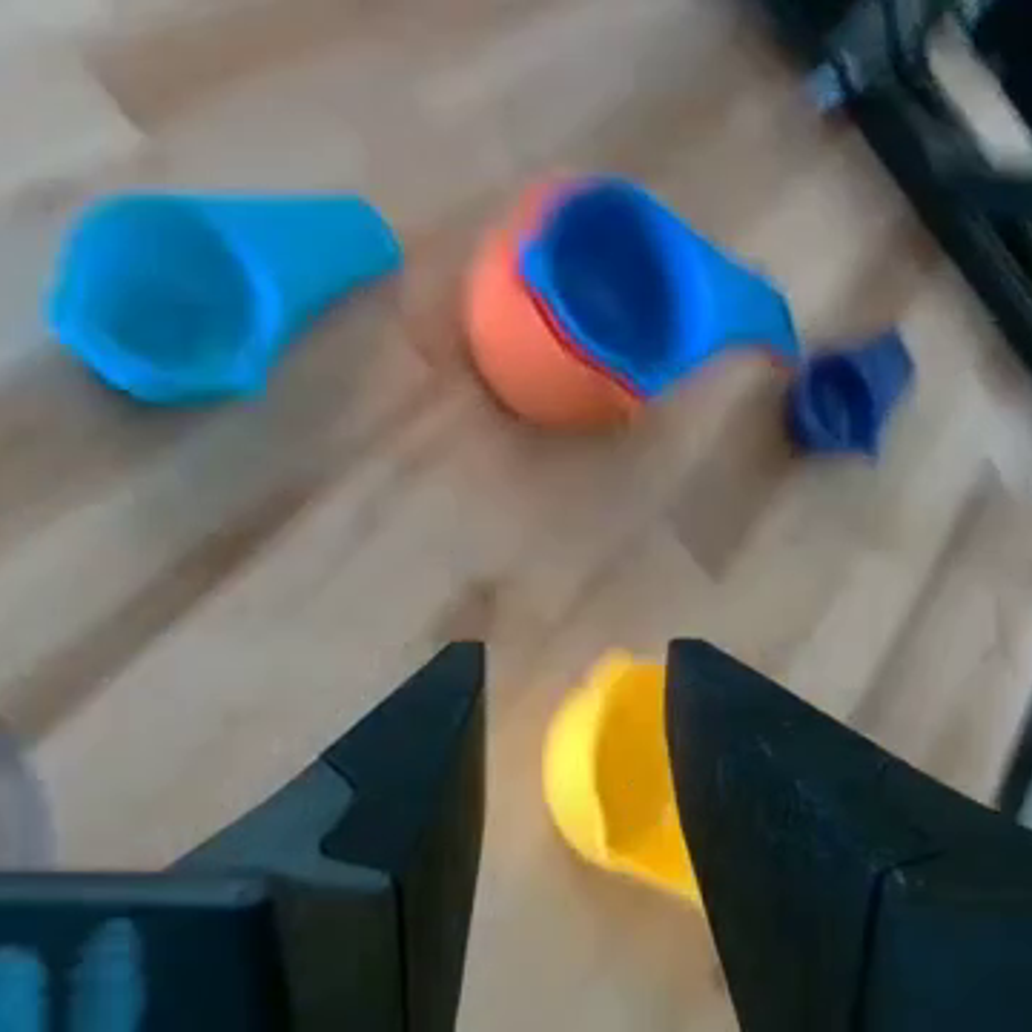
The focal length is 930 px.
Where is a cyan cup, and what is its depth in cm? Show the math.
Position in the image: (204, 273)
Edges: (53, 299), (339, 299)
Size in pixels = 339 − 53 = 286 px
Physical size ≈ 9.0 cm
Distance from the camera = focal length × physical size ÷ size in pixels = 930 × 9.0 ÷ 286 = 29.3 cm
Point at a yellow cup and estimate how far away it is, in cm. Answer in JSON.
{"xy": [606, 772], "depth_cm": 31.2}
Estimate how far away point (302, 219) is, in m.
0.313
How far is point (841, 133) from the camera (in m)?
0.535
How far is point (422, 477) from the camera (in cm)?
33.5
